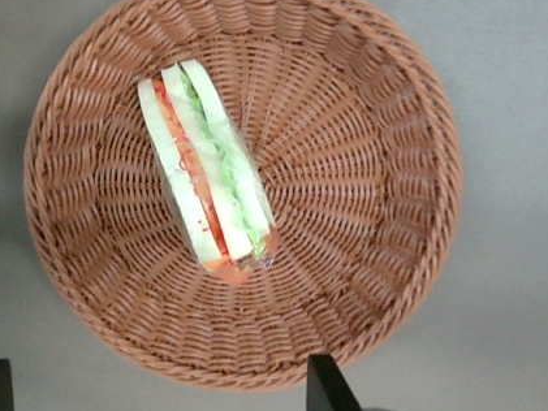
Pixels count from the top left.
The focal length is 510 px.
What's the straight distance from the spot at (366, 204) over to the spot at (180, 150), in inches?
As the crow flies, the spot at (366, 204) to the spot at (180, 150) is 6.1 inches.
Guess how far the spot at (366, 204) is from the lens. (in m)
The z-distance from the camera to the spot at (366, 204) is 0.388 meters.
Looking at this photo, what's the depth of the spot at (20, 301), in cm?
From the lens, the spot at (20, 301) is about 40.4 centimeters away.
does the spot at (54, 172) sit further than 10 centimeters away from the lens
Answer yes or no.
yes
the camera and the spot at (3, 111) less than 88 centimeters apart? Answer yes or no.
yes
